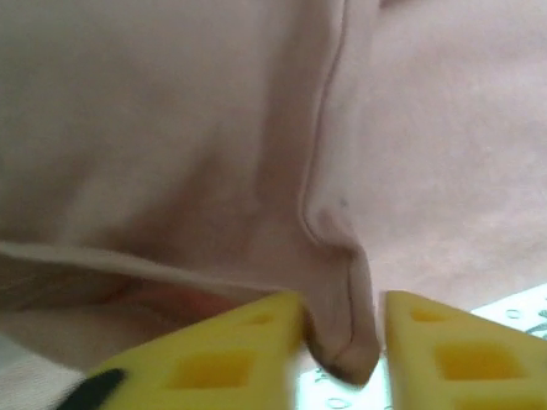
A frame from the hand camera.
From the fingertips, how far forward (along the gripper axis) is the pink t-shirt near (x=342, y=321)?
=> roughly 1.5 cm
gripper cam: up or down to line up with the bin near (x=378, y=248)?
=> I can't tell, because I don't see any bin.
